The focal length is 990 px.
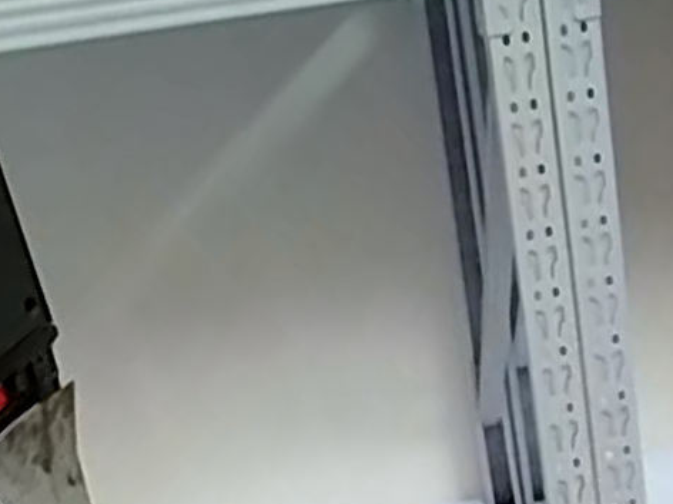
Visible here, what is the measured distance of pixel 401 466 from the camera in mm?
1476

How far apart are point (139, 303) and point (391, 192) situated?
36.8 centimetres

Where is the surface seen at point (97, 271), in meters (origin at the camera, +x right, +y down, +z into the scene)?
(-0.309, 0.024, 1.345)

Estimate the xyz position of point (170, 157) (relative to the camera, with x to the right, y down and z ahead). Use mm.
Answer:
(-214, -124, 1319)

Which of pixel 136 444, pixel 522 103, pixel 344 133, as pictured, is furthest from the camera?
pixel 136 444

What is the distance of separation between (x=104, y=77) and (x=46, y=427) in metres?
0.832

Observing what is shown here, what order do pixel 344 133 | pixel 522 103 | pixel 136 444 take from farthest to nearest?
pixel 136 444
pixel 344 133
pixel 522 103

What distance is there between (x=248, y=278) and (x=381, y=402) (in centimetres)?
26.8

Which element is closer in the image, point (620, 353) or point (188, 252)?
point (620, 353)

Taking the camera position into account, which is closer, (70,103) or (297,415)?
(70,103)

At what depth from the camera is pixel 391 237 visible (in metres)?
1.340

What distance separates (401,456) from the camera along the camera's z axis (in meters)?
1.474

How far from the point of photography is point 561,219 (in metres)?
0.936

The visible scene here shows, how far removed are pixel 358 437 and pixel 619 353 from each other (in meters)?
0.576

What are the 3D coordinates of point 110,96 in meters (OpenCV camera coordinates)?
(-0.283, -0.198, 1.287)

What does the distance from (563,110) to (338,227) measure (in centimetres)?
49.1

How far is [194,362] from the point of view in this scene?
4.627 feet

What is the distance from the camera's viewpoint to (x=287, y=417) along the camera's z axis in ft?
4.745

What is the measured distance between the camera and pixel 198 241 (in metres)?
1.368

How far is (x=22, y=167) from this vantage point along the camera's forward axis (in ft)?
4.275

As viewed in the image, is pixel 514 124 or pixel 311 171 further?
pixel 311 171

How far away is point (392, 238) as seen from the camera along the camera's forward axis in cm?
134.1

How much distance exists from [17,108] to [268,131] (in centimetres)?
30.8
